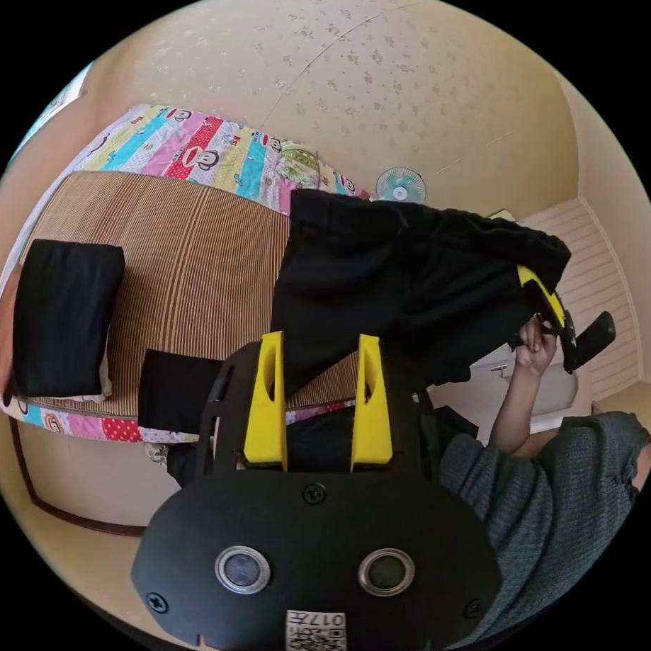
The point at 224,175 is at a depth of 0.587 m.
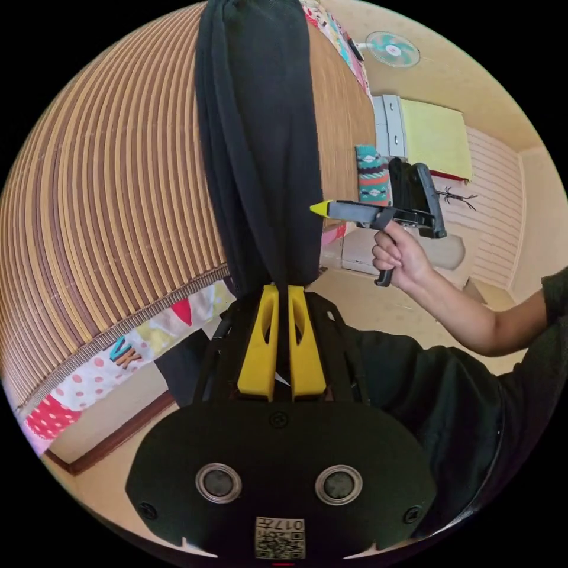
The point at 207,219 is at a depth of 0.149 m.
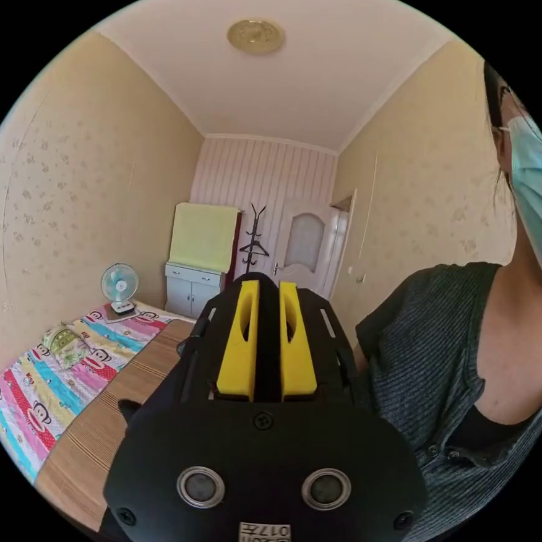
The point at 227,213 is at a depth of 2.201 m.
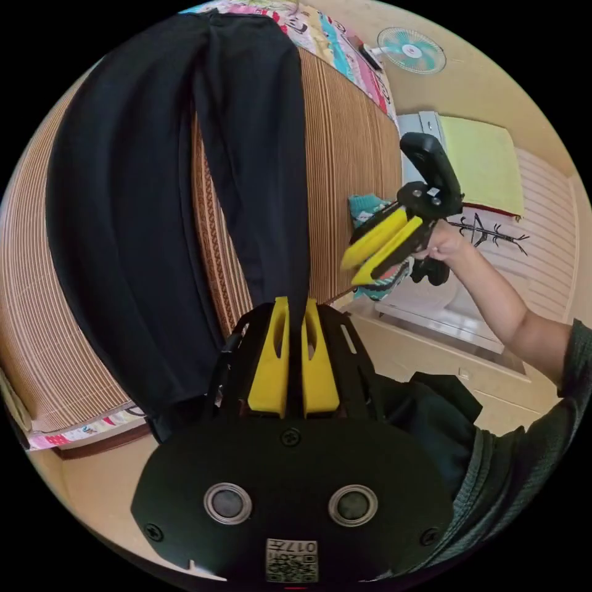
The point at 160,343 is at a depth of 0.202 m.
